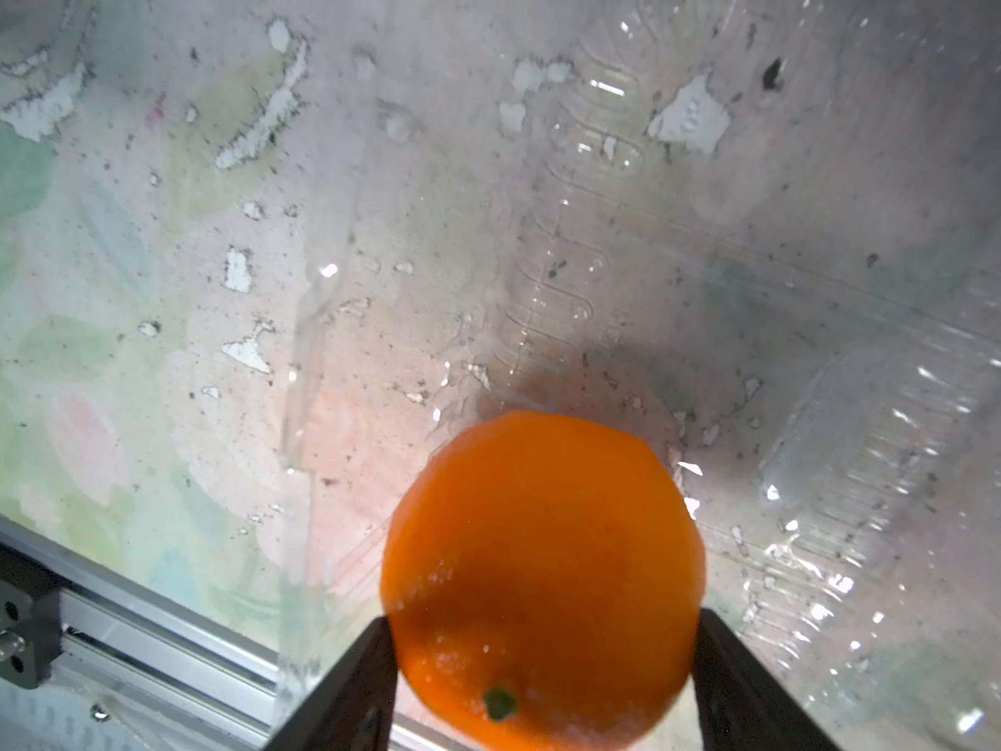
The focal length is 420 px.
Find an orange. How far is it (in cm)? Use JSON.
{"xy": [543, 552], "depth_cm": 7.9}
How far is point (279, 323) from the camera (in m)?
0.130
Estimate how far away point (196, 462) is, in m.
0.153
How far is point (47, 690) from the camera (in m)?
0.211
